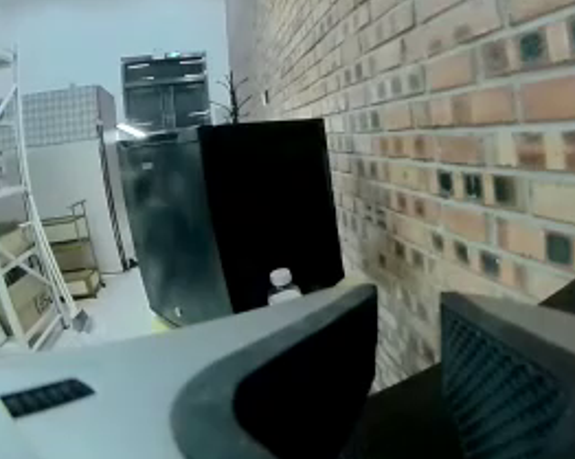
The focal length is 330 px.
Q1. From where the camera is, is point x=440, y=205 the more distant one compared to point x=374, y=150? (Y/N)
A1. N

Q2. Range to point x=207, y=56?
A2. 3.25 m

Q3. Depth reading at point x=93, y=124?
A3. 3.07 m

